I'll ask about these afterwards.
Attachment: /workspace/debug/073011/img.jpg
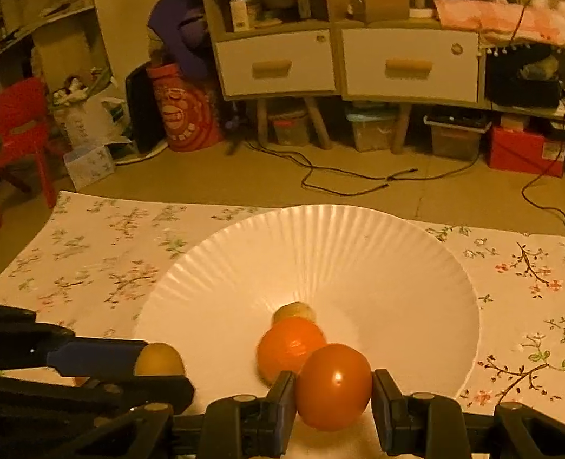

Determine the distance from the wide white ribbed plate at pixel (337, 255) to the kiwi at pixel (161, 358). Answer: 15.6 cm
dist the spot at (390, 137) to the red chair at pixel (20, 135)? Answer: 145.5 cm
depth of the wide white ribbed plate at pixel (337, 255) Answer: 28.9 cm
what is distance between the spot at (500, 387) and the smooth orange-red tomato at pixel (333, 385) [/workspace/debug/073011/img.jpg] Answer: 13.5 cm
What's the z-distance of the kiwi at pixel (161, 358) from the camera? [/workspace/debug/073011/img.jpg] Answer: 17.4 cm
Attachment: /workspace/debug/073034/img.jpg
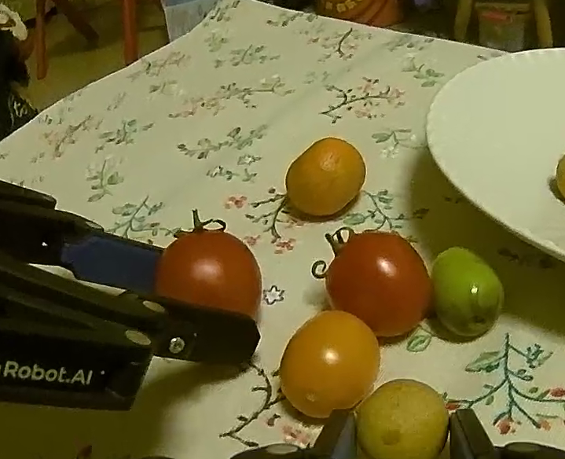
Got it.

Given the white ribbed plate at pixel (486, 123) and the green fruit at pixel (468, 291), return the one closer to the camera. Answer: the green fruit
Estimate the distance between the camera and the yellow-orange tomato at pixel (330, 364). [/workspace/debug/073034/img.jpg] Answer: 17.4 cm
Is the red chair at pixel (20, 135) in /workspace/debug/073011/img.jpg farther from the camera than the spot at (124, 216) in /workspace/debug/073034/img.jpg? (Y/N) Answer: Y
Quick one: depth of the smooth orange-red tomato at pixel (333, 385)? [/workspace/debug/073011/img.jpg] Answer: 12.7 cm
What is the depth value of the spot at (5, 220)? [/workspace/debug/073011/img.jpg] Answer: 143.3 cm
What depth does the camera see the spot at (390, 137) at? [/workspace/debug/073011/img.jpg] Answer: 116.1 cm
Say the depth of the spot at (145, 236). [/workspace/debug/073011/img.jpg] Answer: 39.7 cm
